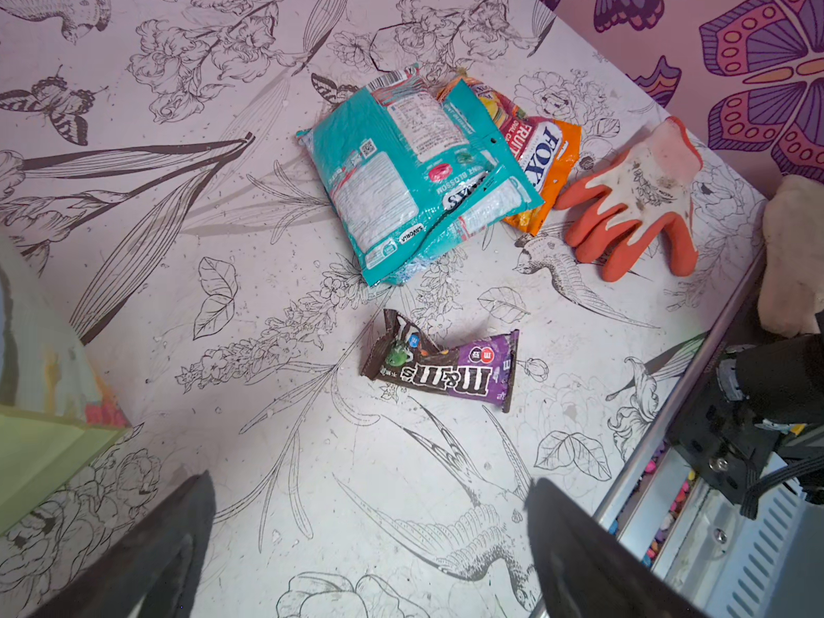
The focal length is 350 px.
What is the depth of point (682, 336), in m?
0.341
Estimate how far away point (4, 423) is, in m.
0.147
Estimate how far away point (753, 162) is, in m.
0.467
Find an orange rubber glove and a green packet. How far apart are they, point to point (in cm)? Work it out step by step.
Orange rubber glove: pixel (643, 204), depth: about 36.3 cm
Green packet: pixel (420, 173), depth: about 27.6 cm
Gap in the image plane: about 24.5 cm
Depth gap = 36.3 - 27.6 = 8.7 cm
Straight-line distance = sqrt(gap in the image plane^2 + depth gap^2) = sqrt(24.5^2 + 8.7^2) = 26.0 cm
